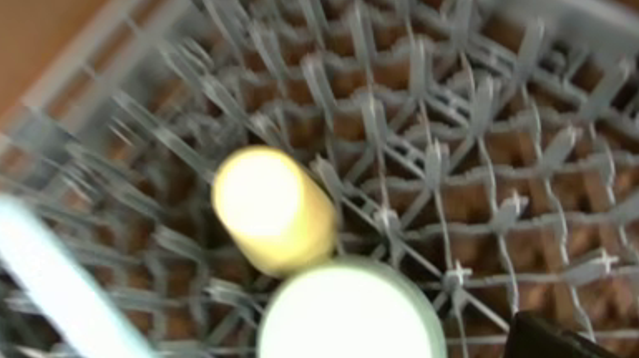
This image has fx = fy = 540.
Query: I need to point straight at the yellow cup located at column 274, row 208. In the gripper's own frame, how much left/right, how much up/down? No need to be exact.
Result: Right: 0.01 m and down: 0.10 m.
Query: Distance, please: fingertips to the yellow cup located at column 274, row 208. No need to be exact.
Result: About 0.23 m.
